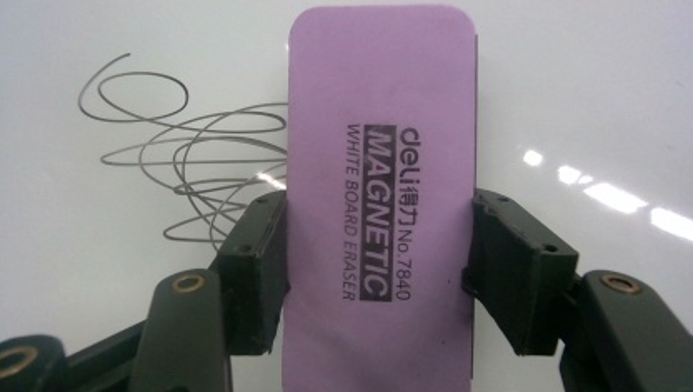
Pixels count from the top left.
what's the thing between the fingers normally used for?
It's used for wiping marker off a whiteboard.

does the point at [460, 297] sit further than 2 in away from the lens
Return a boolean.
true

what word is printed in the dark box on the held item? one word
Magnetic

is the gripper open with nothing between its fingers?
No, the fingers are closed on an object.

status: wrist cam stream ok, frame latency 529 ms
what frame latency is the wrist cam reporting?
529 ms

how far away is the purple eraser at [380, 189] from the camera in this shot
3.7 in or so.

